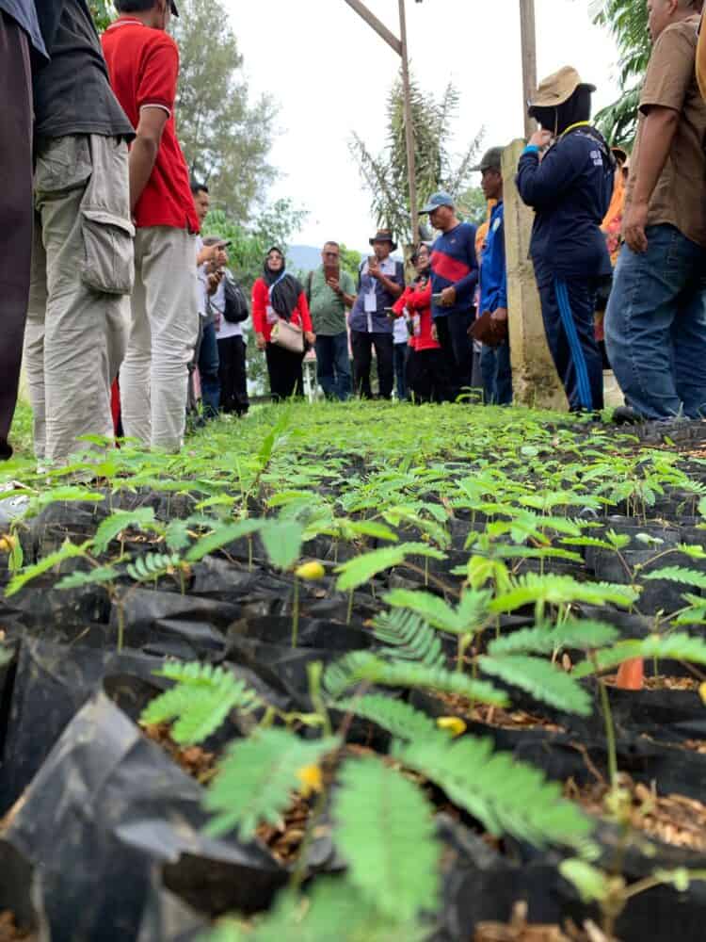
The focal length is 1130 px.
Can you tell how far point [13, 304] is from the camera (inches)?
122.8 in
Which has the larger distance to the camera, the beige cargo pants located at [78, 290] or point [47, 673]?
The beige cargo pants located at [78, 290]
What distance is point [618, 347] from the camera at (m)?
4.569 m
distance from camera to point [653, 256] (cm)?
444.9 cm
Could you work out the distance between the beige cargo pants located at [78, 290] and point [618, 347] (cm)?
219.3 cm
